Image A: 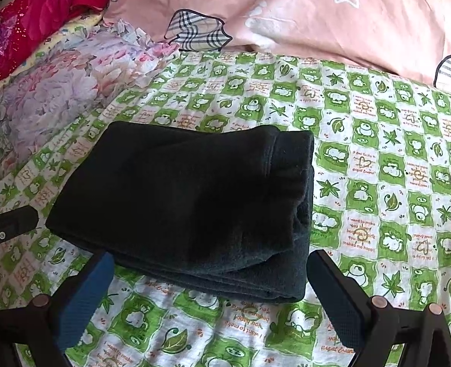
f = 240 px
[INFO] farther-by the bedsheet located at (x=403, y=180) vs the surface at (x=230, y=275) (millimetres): 70
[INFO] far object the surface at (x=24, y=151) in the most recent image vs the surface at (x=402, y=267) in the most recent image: surface at (x=24, y=151) in the most recent image
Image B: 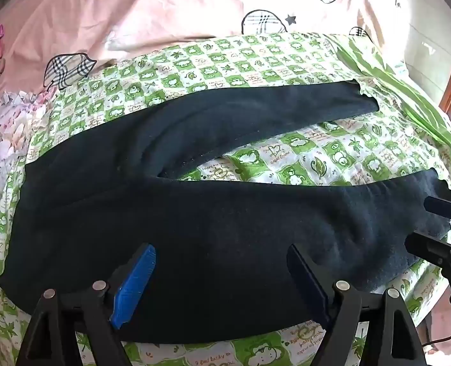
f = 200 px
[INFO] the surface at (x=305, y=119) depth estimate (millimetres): 278
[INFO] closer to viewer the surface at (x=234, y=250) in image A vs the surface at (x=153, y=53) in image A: surface at (x=234, y=250) in image A
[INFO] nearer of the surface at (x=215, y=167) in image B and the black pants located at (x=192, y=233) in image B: black pants located at (x=192, y=233) in image B
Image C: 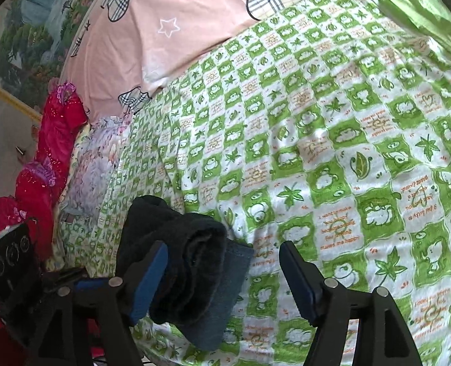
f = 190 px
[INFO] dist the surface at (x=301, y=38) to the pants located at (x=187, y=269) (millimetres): 411
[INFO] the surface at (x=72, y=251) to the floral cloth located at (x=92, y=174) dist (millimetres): 322
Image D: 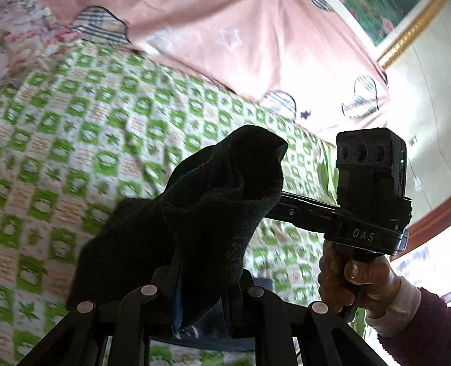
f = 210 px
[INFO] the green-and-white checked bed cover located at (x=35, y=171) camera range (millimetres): 208
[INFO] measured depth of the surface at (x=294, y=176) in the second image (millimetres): 225
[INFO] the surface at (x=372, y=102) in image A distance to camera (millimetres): 277
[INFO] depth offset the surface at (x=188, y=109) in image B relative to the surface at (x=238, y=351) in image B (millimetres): 161
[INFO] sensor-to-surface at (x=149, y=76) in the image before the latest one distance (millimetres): 477
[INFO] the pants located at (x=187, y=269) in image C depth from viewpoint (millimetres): 150
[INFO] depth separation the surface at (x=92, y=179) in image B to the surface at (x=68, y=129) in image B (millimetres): 70
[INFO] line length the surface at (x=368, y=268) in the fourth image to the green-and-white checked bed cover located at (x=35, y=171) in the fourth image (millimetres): 410
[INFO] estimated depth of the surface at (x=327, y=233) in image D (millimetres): 130
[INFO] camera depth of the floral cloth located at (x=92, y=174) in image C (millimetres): 587
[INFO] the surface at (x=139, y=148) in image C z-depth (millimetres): 522
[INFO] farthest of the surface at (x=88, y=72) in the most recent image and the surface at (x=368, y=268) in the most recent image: surface at (x=88, y=72) in the most recent image
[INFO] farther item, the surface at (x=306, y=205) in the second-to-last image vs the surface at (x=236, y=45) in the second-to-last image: surface at (x=236, y=45) in the second-to-last image
